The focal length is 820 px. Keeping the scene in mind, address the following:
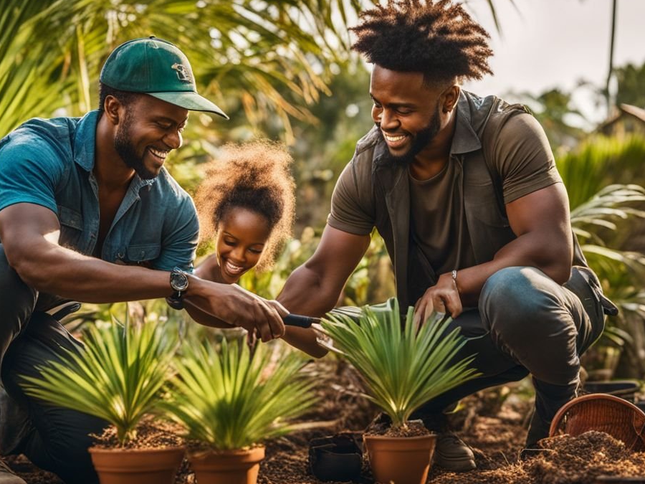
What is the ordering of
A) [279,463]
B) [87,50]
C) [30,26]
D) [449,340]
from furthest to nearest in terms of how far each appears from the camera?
[87,50]
[30,26]
[279,463]
[449,340]

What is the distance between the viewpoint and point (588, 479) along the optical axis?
236 centimetres

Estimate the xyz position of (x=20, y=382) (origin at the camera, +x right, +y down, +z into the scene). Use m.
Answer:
(-1.13, 0.53, 3.02)

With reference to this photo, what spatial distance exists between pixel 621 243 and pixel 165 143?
6746 mm

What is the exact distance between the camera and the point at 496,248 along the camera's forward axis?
11.0 ft

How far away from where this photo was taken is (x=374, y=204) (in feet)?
11.4

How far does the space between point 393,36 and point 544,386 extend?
1446 millimetres

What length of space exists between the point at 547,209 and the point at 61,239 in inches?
72.5

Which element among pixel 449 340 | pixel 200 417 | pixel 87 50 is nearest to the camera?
pixel 200 417

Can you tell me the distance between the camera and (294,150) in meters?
24.0

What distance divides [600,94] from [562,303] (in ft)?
102

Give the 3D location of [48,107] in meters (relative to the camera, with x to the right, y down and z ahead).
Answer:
(-1.51, -0.74, 4.44)

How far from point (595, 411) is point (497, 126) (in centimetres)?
115

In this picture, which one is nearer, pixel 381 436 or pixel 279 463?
pixel 381 436

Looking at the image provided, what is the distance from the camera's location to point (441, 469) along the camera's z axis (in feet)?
10.3

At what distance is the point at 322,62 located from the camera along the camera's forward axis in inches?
228

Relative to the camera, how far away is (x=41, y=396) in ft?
7.49

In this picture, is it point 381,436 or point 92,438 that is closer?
point 381,436

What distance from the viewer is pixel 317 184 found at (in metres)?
10.4

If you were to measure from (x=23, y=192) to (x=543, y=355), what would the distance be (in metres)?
1.88

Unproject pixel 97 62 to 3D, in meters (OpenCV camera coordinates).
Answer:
(-1.38, -1.11, 4.98)

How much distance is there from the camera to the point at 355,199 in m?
3.49
